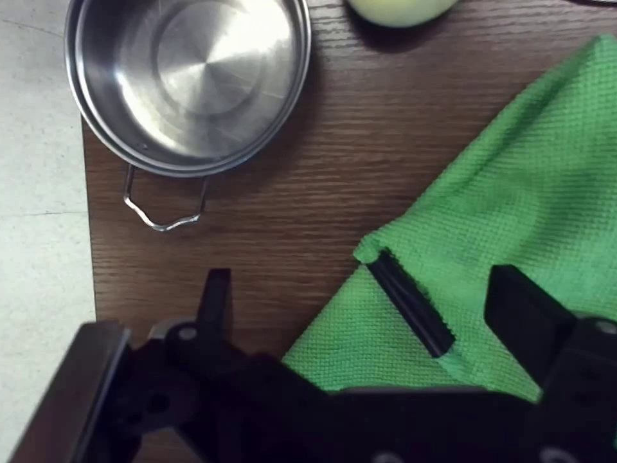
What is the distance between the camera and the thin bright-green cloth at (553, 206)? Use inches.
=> Looks like 6.9 in.
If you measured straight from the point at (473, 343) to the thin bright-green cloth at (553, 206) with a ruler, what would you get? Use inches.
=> The distance is about 2.4 in.
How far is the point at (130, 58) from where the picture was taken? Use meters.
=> It's roughly 0.208 m from the lens.
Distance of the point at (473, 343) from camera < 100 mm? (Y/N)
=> N.
